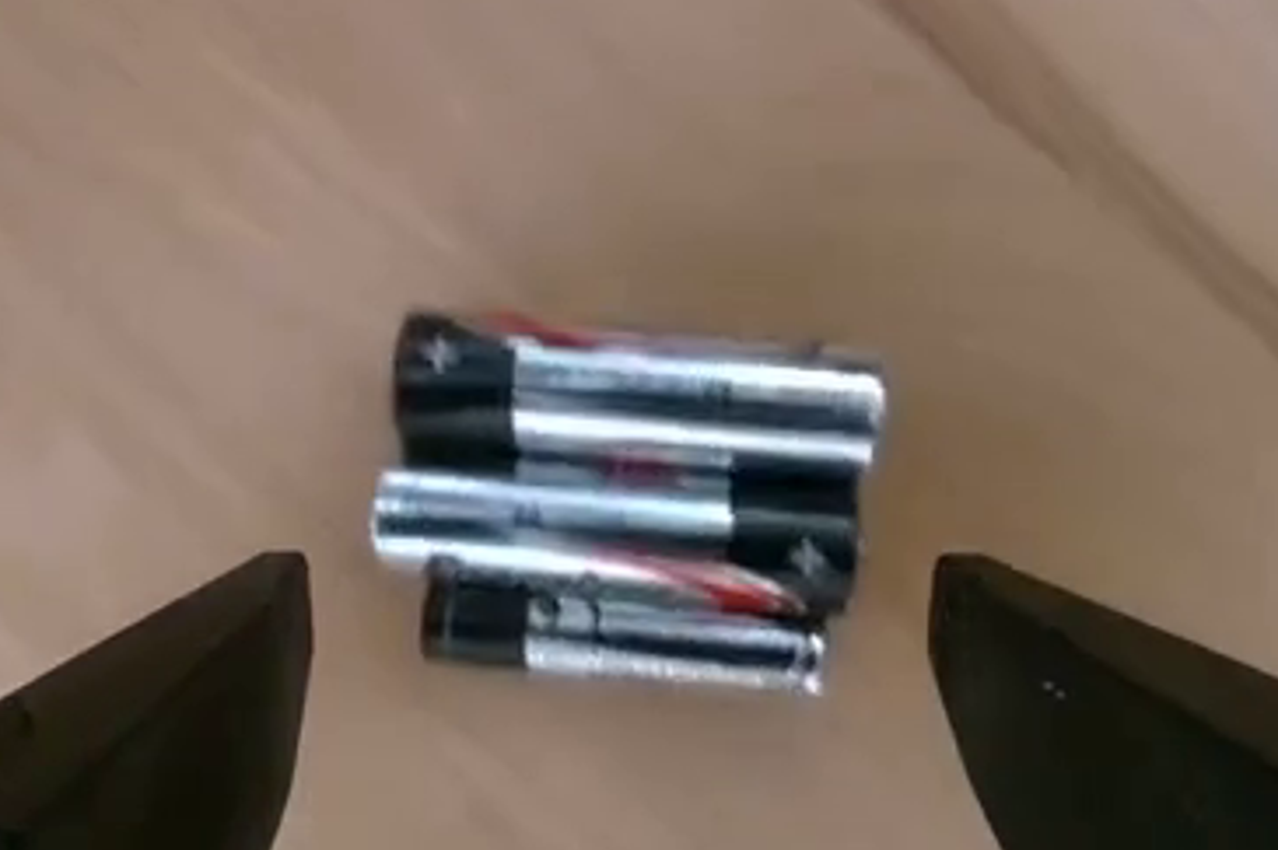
Prompt: I'd like to know the width of the silver-and-black Energizer AA battery at pixel column 516, row 386. In centimeters, please. Tell me briefly.
Response: About 1.2 cm.

Prompt: Range to the silvery Energizer battery at pixel column 516, row 627, in centimeters? Tell me briefly.
Response: Roughly 11.6 cm.

Prompt: Roughly how far is the silvery Energizer battery at pixel column 516, row 627 from the silver-and-black Energizer AA battery at pixel column 516, row 386 in the actual scene, in centimeters? Answer in a sentence.
Response: It's about 2.5 cm.

